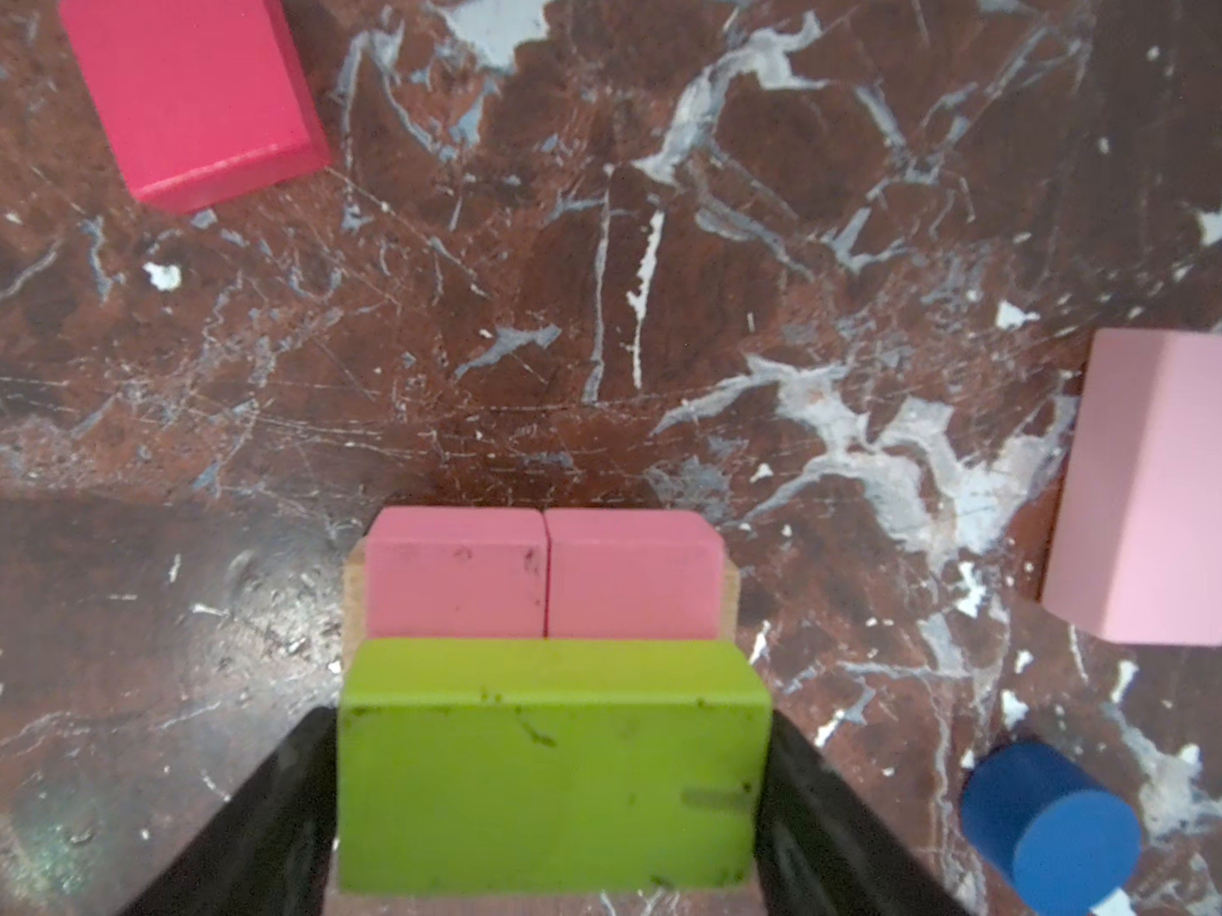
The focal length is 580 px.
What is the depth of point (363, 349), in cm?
11.5
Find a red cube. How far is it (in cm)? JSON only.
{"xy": [182, 42], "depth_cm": 9.1}
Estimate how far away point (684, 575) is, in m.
0.10
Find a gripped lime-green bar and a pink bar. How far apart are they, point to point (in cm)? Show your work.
Gripped lime-green bar: at (549, 767), depth ≈ 8.1 cm
Pink bar: at (1187, 397), depth ≈ 11.3 cm
Gap in the image plane ≈ 13.4 cm
Depth gap = 11.3 - 8.1 = 3.2 cm
Straight-line distance = √(gap in the image plane² + depth gap²) = √(13.4² + 3.2²) = 13.8 cm
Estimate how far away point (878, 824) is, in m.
0.07
